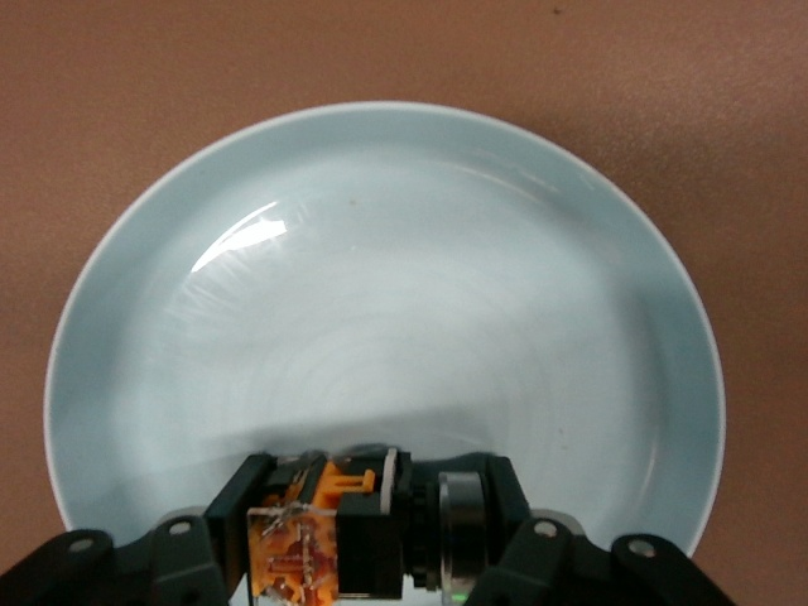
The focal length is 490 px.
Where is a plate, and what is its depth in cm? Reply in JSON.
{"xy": [410, 277], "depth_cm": 14.2}
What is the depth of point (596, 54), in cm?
13.4
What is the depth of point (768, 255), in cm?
14.5
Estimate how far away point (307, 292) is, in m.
0.143
